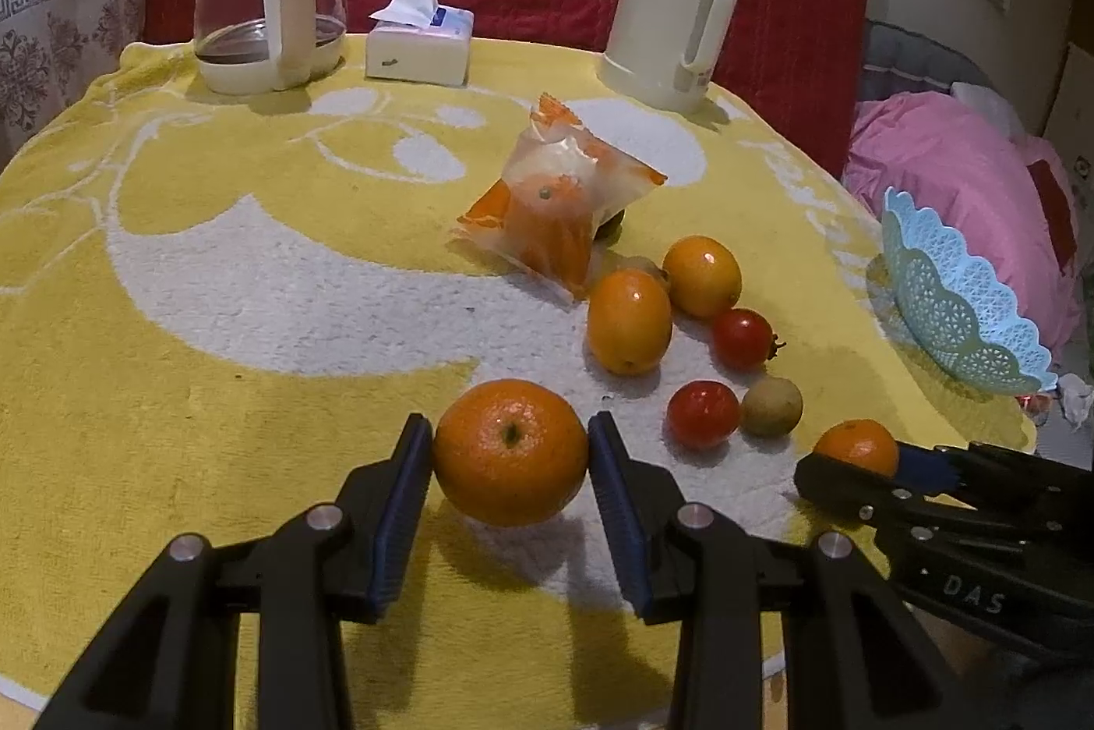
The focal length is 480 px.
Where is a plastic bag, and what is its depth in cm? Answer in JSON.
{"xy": [563, 180], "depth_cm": 20.8}
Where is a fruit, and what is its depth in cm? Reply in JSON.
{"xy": [512, 444], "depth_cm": 10.7}
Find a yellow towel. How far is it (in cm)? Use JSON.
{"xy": [200, 303], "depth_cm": 18.3}
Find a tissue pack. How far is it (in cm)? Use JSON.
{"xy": [434, 53], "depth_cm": 37.9}
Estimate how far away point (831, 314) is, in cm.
25.4
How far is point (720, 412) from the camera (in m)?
0.16
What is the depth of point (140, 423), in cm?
13.6
